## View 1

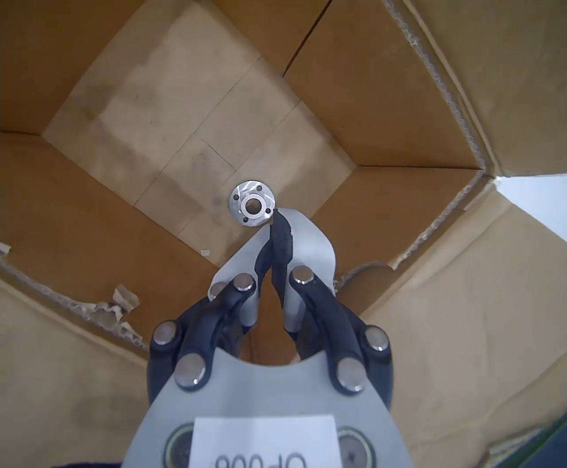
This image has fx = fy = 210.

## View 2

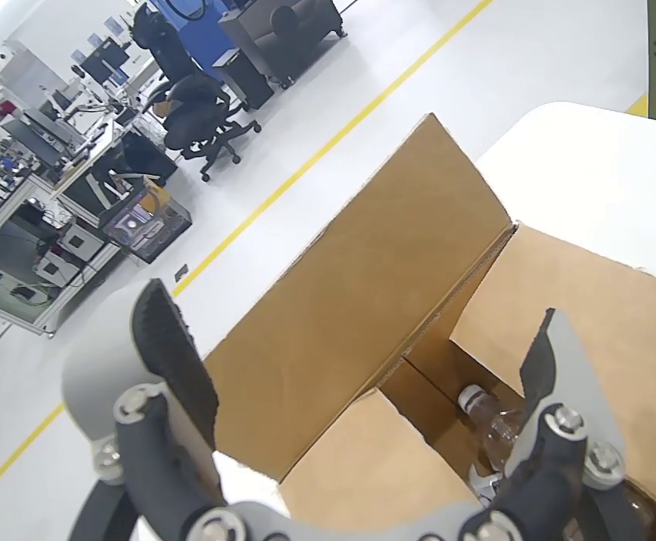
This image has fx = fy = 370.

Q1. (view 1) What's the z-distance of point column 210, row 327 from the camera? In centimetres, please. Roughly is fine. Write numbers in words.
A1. seven centimetres

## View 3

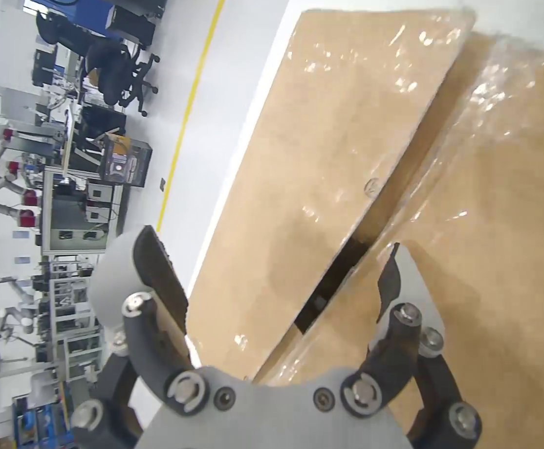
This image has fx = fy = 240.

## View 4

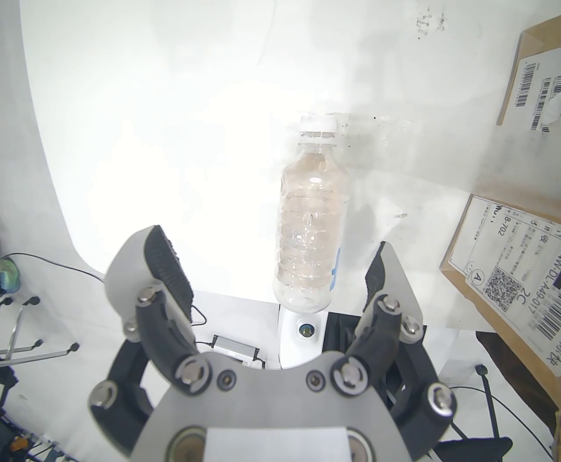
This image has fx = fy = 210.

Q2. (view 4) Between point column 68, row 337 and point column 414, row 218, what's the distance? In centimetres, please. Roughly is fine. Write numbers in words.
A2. two hundred twenty-seven centimetres

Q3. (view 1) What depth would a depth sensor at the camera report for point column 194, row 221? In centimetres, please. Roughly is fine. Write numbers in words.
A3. twenty-six centimetres

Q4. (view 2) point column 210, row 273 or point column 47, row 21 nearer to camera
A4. point column 210, row 273

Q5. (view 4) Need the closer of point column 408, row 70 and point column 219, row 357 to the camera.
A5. point column 219, row 357

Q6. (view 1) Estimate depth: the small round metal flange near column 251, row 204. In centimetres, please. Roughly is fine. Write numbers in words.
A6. twenty-six centimetres

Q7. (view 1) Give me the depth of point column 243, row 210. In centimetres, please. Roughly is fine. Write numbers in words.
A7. twenty-five centimetres

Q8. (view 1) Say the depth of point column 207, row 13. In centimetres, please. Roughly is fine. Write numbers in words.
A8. twenty centimetres

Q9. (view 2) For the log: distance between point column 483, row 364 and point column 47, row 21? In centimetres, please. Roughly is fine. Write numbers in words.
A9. six hundred five centimetres

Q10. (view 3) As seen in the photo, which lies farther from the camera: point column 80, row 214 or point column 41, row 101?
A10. point column 41, row 101

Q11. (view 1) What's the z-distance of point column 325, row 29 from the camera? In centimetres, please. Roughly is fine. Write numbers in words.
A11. thirteen centimetres

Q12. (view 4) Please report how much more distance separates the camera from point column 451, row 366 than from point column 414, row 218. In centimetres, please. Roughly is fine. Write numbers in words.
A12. ninety-one centimetres

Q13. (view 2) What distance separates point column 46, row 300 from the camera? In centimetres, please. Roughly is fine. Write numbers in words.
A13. two hundred ninety-nine centimetres

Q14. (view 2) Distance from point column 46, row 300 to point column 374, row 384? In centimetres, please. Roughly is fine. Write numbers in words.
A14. three hundred fifty-two centimetres

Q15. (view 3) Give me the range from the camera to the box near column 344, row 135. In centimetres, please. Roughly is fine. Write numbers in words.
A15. thirteen centimetres

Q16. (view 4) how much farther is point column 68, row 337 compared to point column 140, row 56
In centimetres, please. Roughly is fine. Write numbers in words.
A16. one hundred twenty-nine centimetres

